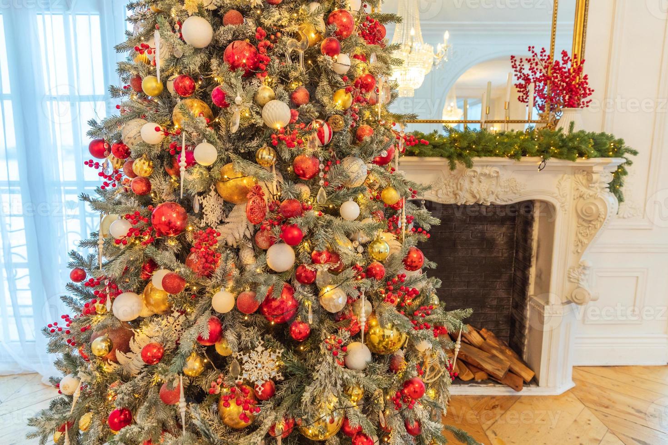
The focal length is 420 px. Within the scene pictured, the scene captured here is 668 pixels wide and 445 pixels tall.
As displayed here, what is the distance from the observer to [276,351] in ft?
4.02

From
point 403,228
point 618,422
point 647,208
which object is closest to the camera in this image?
point 403,228

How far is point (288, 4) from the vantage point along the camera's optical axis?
1223 millimetres

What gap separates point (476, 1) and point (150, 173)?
209 centimetres

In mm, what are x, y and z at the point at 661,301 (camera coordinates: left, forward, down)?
(-2137, 2752, 518)

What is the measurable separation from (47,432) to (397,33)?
2.36 m

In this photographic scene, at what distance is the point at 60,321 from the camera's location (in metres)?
2.56

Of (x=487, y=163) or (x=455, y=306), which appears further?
(x=455, y=306)

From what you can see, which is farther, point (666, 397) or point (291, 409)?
point (666, 397)

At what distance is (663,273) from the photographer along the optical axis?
8.91 ft

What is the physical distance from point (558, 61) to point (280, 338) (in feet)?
7.08

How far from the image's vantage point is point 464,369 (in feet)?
8.45

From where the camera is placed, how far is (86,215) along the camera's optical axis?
250cm

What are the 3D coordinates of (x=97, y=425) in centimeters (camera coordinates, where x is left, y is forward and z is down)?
(69, 122, 59)

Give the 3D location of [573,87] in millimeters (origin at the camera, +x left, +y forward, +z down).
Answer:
(-1302, 2289, -732)

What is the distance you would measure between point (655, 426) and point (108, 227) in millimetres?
2696

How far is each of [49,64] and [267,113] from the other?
1949 millimetres

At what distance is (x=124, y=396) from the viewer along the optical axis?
1166 millimetres

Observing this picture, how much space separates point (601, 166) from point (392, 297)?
1696 millimetres

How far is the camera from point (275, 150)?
48.2 inches

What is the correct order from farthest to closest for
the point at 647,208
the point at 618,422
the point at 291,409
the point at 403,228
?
the point at 647,208 > the point at 618,422 > the point at 403,228 > the point at 291,409

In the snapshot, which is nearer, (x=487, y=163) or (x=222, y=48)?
(x=222, y=48)

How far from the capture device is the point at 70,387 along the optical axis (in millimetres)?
1313
